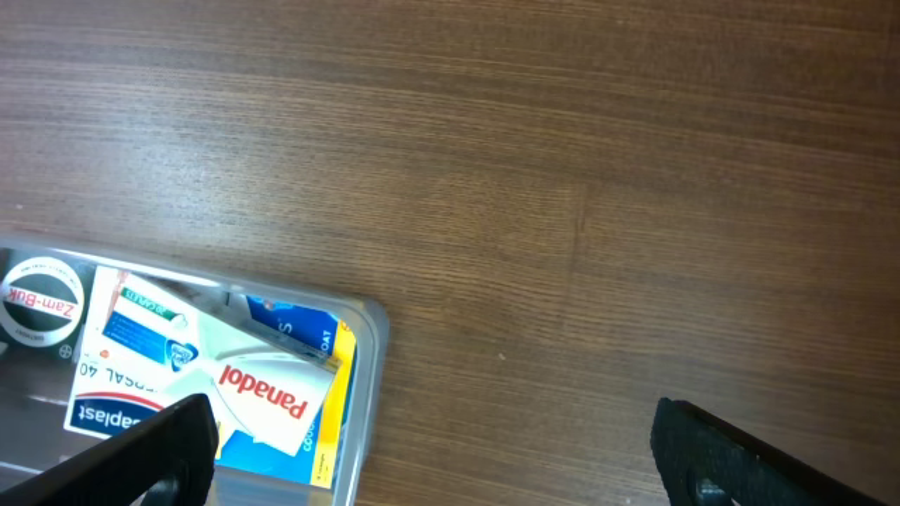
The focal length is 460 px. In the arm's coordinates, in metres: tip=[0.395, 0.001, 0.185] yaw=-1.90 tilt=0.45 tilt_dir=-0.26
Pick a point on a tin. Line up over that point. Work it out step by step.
Tin: pixel (35, 298)
Going straight down, the gripper lands at: (457, 311)
Offset right in the image ≈ -0.260 m
Offset up in the image ≈ 0.007 m
Image right, in the arm's axes = (cos(yaw), sin(yaw)) = (cos(-1.90), sin(-1.90)) = (-0.323, -0.946)
Image up, in the arm's axes = (-sin(yaw), cos(yaw)) = (0.946, -0.323)
Move = offset right × image right + offset up × image up = -0.260 × (-0.323, -0.946) + 0.007 × (0.946, -0.323) = (0.091, 0.244) m
Goal = tip + move = (0.395, 0.001) + (0.091, 0.244) = (0.486, 0.245) m
Distance to move = √(0.091² + 0.244²) = 0.260 m
Lined up before moving (within 0.02 m)? 0.260 ≥ 0.02, so no
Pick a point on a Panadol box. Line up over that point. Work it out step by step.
Panadol box: pixel (260, 387)
Going straight down, the gripper lands at: (457, 311)
Offset right in the image ≈ -0.103 m
Offset up in the image ≈ -0.034 m
Image right, in the arm's axes = (cos(yaw), sin(yaw)) = (cos(-1.90), sin(-1.90)) = (-0.323, -0.946)
Image up, in the arm's axes = (-sin(yaw), cos(yaw)) = (0.946, -0.323)
Move = offset right × image right + offset up × image up = -0.103 × (-0.323, -0.946) + (-0.034) × (0.946, -0.323) = (0.001, 0.108) m
Goal = tip + move = (0.395, 0.001) + (0.001, 0.108) = (0.396, 0.109) m
Distance to move = √(0.001² + 0.108²) = 0.108 m
Lined up before moving (within 0.02 m)? 0.108 ≥ 0.02, so no
